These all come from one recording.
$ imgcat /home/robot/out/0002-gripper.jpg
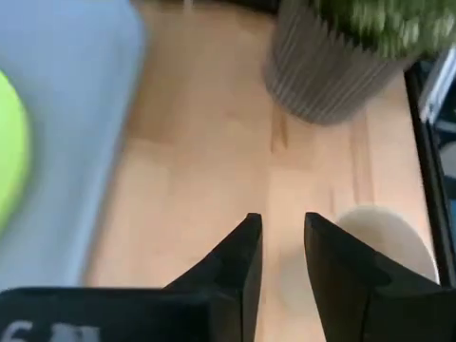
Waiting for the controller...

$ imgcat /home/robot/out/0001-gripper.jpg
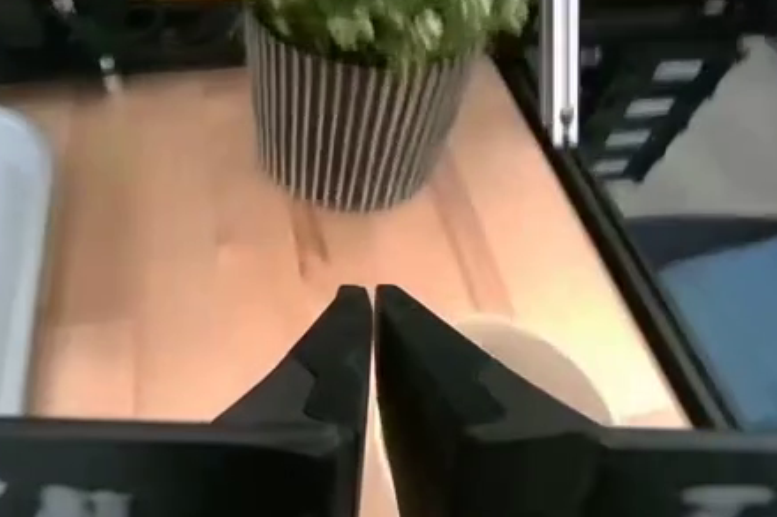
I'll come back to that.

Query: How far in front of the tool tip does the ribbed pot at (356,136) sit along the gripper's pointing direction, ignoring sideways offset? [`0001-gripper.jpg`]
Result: about 0.204 m
